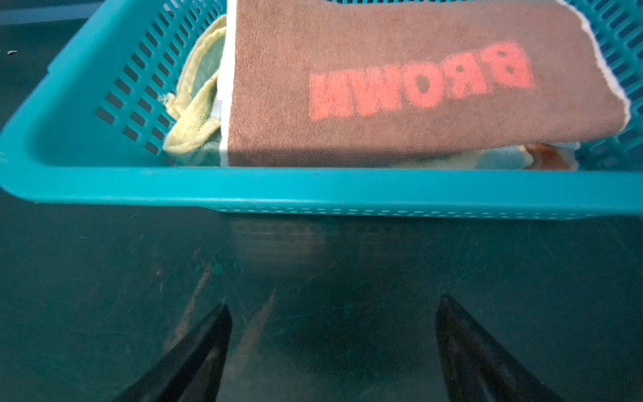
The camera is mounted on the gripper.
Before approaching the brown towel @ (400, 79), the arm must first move 5.5cm right and 8.0cm up.
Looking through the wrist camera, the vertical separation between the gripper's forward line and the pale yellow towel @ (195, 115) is 6.1cm up.
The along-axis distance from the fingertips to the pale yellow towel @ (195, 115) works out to 8.9cm.
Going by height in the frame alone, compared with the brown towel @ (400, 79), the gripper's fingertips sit lower.
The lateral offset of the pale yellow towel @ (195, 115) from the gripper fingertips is 8.0cm left.
